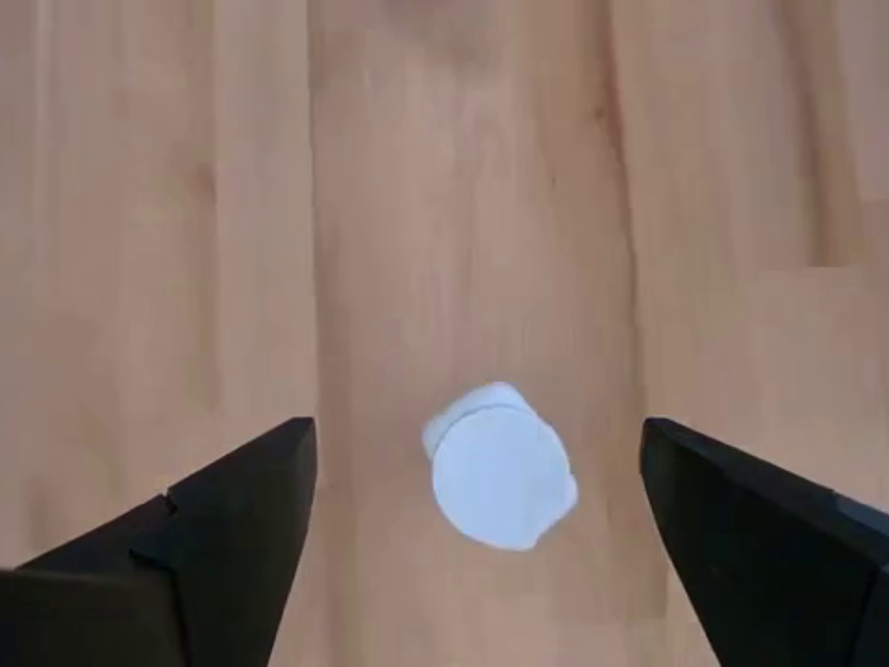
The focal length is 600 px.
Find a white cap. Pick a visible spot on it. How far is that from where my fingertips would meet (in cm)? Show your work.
Where the fingertips would meet: at (487, 439), depth ≈ 10.9 cm
White cap: at (504, 484), depth ≈ 16.7 cm
Forward = object depth - fingertip depth = 16.7 - 10.9 = 5.8 cm
Right of the fingertips ≈ 1.1 cm
Down from the fingertips ≈ 2.2 cm
Straight-line distance = √(forward² + right² + down²) = √(5.8² + 1.1² + 2.2²) = 6.3 cm
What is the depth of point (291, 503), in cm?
9.1
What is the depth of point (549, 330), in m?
0.253
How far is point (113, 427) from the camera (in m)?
0.268
